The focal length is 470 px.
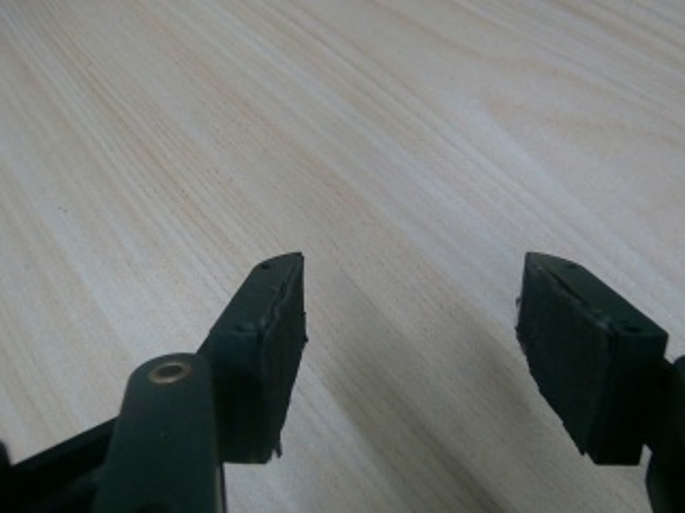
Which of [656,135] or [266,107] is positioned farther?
[266,107]

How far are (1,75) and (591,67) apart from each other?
0.745 ft

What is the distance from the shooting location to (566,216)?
129mm

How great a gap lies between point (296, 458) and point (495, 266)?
7.3cm

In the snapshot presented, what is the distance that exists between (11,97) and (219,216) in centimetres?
11.2

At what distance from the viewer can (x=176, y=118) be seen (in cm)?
17.1

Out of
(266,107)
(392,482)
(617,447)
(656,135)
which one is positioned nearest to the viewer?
(617,447)

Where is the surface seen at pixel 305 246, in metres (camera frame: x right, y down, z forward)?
(-0.011, -0.003, 0.141)

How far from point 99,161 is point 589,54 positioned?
173 millimetres

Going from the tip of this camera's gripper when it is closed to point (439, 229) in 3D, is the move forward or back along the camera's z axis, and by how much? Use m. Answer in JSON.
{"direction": "forward", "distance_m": 0.023}

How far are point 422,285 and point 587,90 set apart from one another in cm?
8.5

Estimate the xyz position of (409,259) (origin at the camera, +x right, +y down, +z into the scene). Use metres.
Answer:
(0.019, 0.001, 0.133)

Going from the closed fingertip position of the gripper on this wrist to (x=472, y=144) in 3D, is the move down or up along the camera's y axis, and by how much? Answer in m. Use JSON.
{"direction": "up", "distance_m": 0.042}

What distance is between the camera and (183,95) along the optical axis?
0.574 ft

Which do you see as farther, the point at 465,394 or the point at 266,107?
the point at 266,107

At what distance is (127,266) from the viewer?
149 mm

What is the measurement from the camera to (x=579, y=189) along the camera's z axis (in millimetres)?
132

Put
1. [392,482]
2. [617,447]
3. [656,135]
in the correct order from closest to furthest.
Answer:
1. [617,447]
2. [392,482]
3. [656,135]

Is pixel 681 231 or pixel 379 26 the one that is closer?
pixel 681 231

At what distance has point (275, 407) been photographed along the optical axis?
0.07 meters

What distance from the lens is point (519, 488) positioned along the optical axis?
0.345 feet

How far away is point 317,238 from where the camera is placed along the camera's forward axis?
141 millimetres

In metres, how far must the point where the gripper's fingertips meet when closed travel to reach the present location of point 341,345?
0.03

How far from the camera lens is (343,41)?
6.77 inches

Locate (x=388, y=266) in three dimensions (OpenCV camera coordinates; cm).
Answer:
(1.3, 0.3, 13.3)

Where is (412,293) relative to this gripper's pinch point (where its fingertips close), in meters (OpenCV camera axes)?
(0.003, 0.004, 0.017)

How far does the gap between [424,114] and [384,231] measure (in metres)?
0.04
